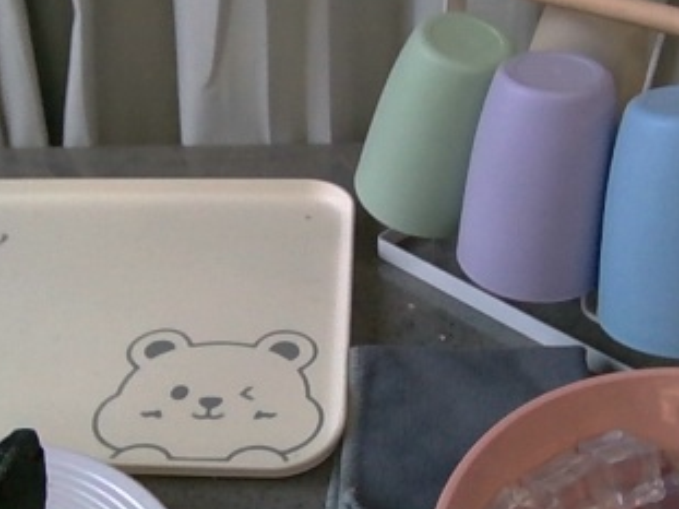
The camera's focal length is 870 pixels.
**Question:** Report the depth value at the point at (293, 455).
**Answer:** around 0.410 metres

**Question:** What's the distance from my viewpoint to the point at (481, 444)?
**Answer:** around 0.287 metres

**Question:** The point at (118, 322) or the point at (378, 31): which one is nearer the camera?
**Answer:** the point at (118, 322)

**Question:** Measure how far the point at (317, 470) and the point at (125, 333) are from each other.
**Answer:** around 0.152 metres

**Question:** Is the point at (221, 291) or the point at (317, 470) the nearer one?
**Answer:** the point at (317, 470)

